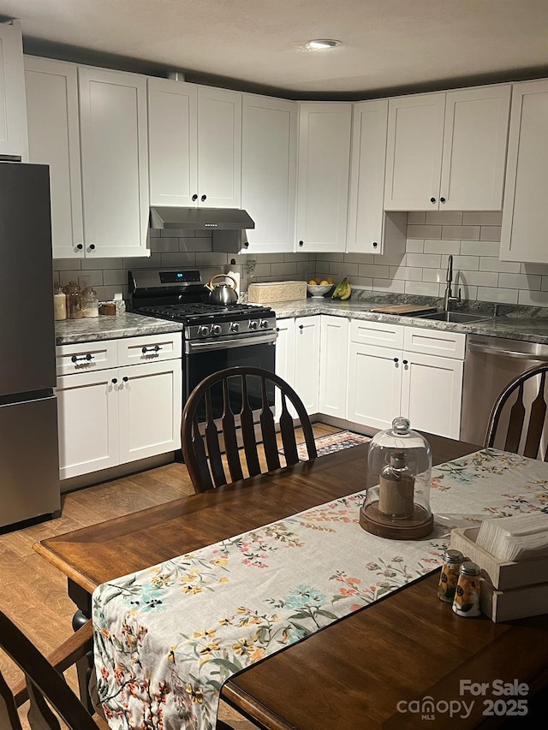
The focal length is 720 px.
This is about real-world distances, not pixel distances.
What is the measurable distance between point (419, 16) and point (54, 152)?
2011 millimetres

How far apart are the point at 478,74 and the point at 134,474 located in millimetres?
3248

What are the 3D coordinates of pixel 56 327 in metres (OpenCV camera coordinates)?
(-1.18, -0.20, 3.89)

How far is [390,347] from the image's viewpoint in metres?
4.81

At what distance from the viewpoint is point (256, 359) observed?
188 inches

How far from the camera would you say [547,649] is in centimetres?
128

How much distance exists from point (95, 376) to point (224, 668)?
2.91 metres

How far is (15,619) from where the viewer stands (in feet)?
9.16

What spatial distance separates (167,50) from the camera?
13.1 ft

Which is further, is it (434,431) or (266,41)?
(434,431)

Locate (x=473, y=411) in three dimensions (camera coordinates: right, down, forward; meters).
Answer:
(1.22, 0.28, 4.40)

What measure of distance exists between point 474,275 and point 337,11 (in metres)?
2.32

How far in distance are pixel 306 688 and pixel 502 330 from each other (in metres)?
3.38

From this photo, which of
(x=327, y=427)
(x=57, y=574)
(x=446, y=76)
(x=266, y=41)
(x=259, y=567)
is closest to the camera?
(x=259, y=567)

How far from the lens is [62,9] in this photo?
10.7ft

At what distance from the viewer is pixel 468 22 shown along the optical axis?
131 inches

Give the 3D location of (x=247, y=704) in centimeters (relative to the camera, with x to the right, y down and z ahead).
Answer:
(-4, 53, 112)

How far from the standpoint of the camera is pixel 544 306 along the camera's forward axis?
4.66 m

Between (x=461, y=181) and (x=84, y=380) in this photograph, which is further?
(x=461, y=181)

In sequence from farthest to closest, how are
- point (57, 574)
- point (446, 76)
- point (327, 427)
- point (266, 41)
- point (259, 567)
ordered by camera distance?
point (327, 427), point (446, 76), point (266, 41), point (57, 574), point (259, 567)

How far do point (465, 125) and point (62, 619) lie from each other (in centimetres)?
367

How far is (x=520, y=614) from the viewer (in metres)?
1.37

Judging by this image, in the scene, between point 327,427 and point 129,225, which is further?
point 327,427
